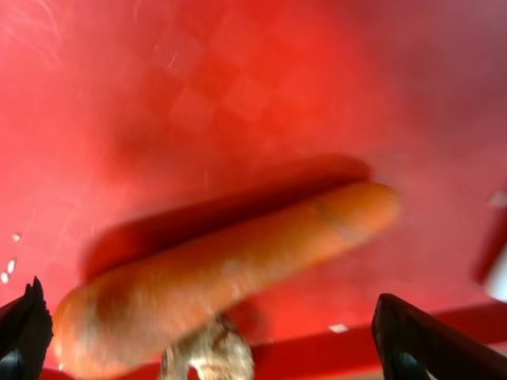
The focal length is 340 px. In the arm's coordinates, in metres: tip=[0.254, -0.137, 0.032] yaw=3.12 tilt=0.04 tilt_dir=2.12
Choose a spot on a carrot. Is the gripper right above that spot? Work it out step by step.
Carrot: pixel (231, 268)
Spot straight below the gripper: (207, 266)
Offset right in the picture ≈ 0.008 m
Offset up in the picture ≈ 0.000 m
Picture right, in the arm's axes = (cos(yaw), sin(yaw)) = (cos(3.12), sin(3.12)) = (-1.000, 0.022)
Picture up, in the arm's axes = (-sin(yaw), cos(yaw)) = (-0.022, -1.000)
Move = offset right × picture right + offset up × picture up = 0.008 × (-1.000, 0.022) + 0.000 × (-0.022, -1.000) = (-0.008, 0.000) m
New position = tip + move = (0.254, -0.137) + (-0.008, 0.000) = (0.246, -0.137) m
Distance to move = √((-0.008)² + 0.000²) = 0.008 m
Lined up (within 0.02 m)? 0.008 < 0.02, so yes
